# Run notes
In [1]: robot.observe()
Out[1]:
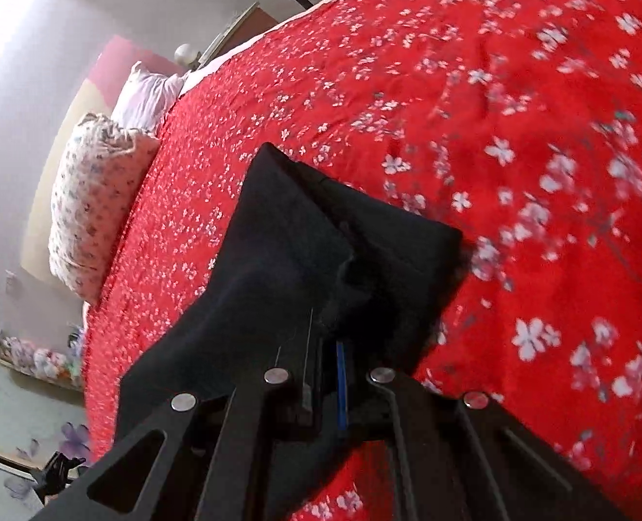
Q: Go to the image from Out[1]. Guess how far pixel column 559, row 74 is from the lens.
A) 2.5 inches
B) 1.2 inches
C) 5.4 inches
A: A
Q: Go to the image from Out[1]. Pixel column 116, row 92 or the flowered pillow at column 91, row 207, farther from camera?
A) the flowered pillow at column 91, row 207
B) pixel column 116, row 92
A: B
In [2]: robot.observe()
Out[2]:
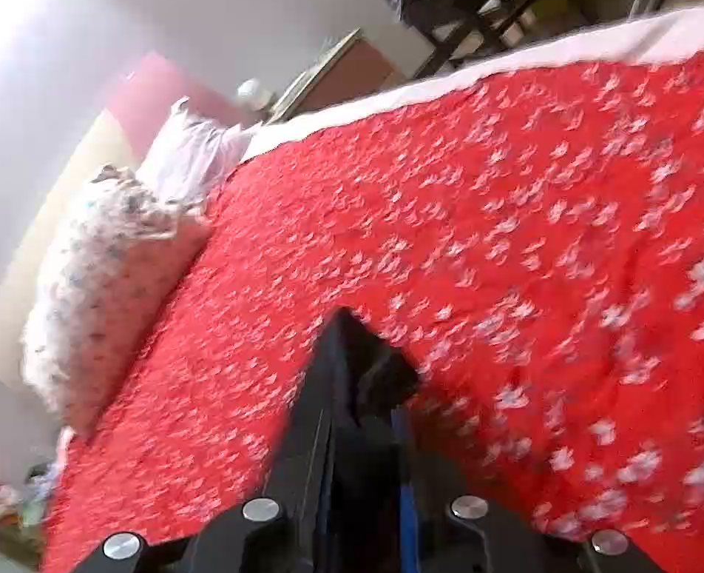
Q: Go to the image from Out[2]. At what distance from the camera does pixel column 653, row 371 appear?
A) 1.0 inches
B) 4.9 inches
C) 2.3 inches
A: B
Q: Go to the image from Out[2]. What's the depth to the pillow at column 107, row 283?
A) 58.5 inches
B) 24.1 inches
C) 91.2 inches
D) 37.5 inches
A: D
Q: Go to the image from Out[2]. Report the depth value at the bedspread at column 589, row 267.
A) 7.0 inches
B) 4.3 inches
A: A
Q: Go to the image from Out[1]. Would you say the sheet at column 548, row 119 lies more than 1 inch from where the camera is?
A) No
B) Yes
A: B
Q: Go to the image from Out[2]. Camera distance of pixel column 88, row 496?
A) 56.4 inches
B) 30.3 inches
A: B
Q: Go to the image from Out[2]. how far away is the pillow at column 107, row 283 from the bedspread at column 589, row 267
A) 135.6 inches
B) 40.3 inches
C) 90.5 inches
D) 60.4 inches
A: B
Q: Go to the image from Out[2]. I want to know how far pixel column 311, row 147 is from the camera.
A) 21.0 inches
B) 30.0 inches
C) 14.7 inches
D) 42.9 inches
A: B
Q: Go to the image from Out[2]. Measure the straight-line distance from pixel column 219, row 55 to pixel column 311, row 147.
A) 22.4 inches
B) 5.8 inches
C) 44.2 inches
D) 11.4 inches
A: C
